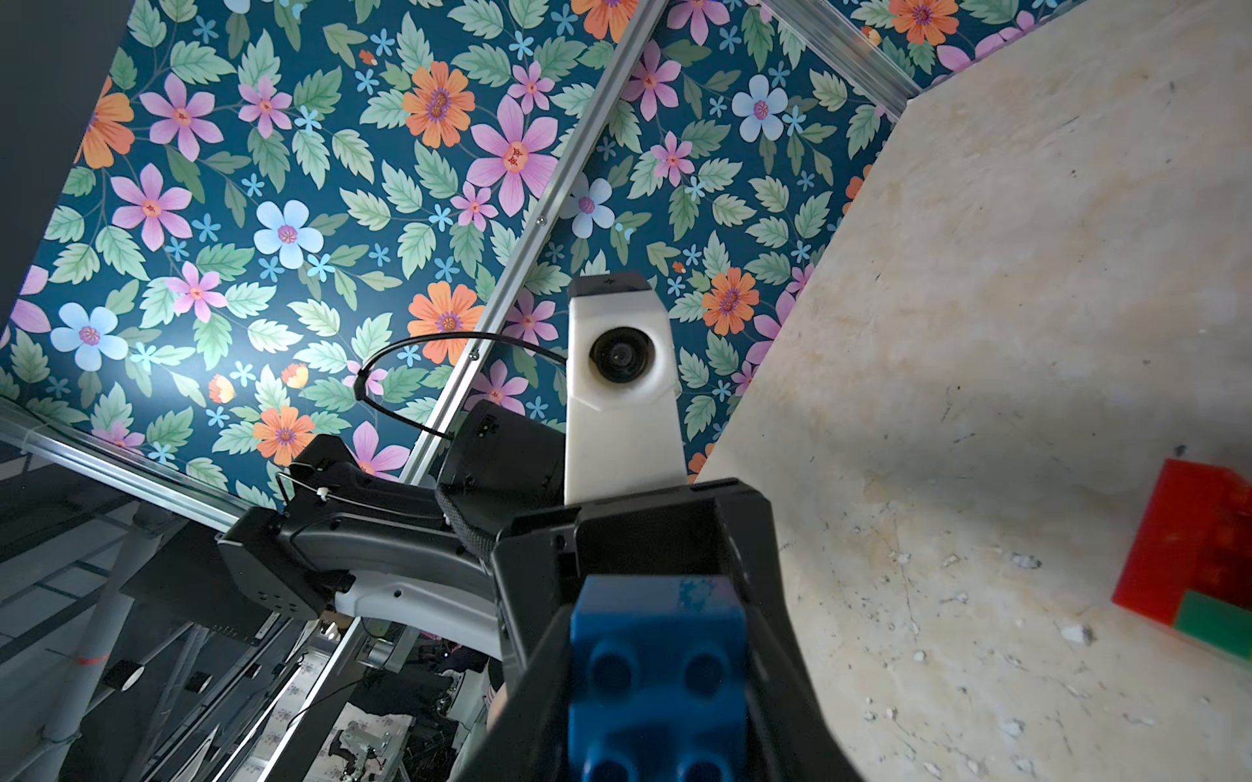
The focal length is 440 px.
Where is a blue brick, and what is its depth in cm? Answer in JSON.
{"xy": [658, 631], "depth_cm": 7.0}
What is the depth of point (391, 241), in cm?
61.0
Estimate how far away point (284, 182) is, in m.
0.579
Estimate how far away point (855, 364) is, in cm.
45.9
